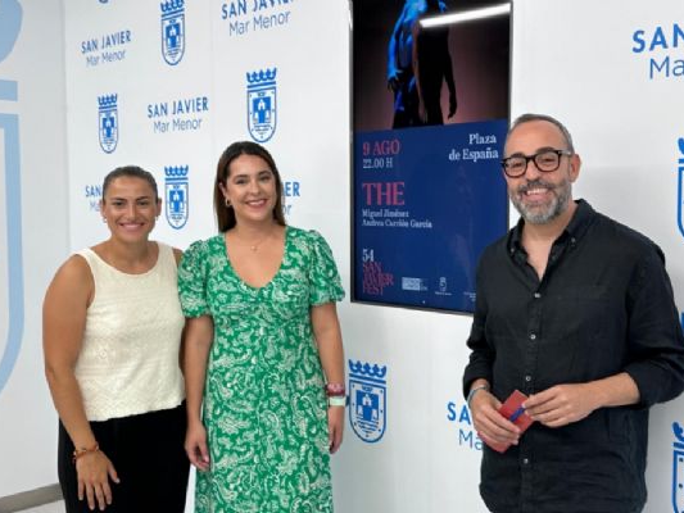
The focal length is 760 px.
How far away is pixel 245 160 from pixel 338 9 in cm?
80

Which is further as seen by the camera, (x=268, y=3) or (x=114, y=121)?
(x=114, y=121)

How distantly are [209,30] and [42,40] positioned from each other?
1.19 m

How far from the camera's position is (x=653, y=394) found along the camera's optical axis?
4.95 feet

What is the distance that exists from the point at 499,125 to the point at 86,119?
93.3 inches

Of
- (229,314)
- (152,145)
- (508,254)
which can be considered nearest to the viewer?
(508,254)

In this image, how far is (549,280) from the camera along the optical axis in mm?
1600

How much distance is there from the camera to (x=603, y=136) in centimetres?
190

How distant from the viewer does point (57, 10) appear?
3848 mm

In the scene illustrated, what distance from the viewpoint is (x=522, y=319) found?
161cm

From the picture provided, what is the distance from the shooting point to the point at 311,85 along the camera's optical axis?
2686mm

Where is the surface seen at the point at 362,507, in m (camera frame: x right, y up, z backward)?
(0.07, -0.88, -2.66)

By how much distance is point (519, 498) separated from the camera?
5.37 ft

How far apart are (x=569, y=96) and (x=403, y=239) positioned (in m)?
0.72

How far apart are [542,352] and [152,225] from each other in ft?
3.72

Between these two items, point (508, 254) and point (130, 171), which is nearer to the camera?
point (508, 254)

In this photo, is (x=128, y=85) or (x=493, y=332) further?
(x=128, y=85)

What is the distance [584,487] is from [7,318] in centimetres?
302

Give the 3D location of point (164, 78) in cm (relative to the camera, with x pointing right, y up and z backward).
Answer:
(-77, 77, -332)

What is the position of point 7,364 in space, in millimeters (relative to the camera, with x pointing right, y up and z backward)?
(-1615, -523, -3699)

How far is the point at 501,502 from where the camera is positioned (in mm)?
1673

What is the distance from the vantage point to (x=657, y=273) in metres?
1.54

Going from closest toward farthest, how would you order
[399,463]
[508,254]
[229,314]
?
1. [508,254]
2. [229,314]
3. [399,463]
